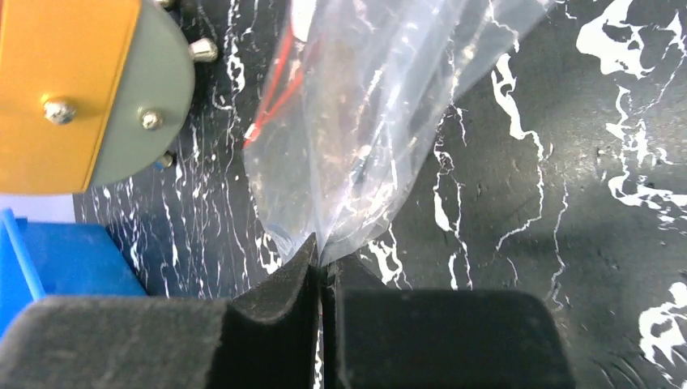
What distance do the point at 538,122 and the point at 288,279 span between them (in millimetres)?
178

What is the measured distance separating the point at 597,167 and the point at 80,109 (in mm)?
398

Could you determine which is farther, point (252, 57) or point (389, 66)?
point (252, 57)

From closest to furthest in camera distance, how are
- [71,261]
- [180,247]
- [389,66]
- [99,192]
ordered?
[389,66]
[180,247]
[71,261]
[99,192]

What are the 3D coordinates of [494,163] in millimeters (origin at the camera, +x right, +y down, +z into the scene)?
(93, -21, 216)

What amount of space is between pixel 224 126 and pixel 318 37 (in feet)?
0.491

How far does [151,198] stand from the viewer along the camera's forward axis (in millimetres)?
493

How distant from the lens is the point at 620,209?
179mm

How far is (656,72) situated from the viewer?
16.9 cm

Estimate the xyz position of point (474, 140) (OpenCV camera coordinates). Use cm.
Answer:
(8.3, -3.6, 22.2)

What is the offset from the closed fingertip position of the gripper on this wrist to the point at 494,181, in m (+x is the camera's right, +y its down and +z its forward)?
(0.101, -0.027, 0.067)

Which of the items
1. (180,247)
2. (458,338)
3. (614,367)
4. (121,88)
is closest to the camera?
(458,338)

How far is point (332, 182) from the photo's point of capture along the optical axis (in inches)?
11.65

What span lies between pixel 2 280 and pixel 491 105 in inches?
29.41

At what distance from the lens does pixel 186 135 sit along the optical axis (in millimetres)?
429

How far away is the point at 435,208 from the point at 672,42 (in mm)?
144

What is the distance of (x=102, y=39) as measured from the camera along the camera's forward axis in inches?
11.25

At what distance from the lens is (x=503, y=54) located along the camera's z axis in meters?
0.210

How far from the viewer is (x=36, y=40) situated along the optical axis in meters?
0.262

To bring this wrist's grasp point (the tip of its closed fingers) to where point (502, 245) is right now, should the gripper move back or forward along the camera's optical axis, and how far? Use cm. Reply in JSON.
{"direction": "forward", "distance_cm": 6.6}

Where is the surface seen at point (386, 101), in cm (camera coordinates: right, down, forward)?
(3.2, -7.1, 25.8)

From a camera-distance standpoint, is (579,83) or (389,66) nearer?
(579,83)

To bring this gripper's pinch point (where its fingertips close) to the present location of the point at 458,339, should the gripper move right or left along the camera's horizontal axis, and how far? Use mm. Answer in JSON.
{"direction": "right", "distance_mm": 18}

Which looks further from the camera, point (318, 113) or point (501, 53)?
point (318, 113)

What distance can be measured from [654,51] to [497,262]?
13.4 cm

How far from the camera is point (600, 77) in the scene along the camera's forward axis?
7.16 inches

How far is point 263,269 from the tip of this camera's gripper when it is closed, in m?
0.221
